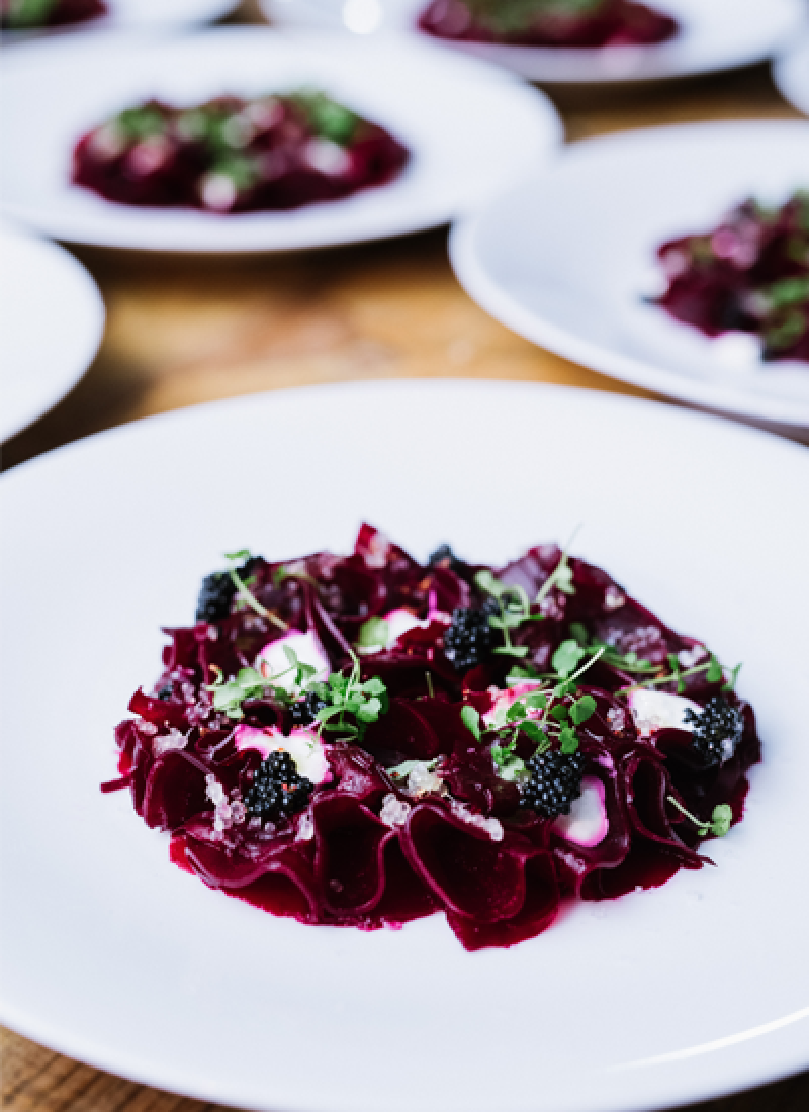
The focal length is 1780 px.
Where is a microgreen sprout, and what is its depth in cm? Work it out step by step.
Pixel: (650, 668)
Edge pixels: (561, 645), (735, 684)
Size in the image = sqrt((735 - 561)^2 + (684 - 645)^2) = 178 px
Real size: about 3.7 cm
Distance from the camera = focal length * real size / size in the image = 1780 * 3.7 / 178 = 37.0 cm
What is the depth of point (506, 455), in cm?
45.3
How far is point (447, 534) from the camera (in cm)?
43.1
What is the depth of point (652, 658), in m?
0.38
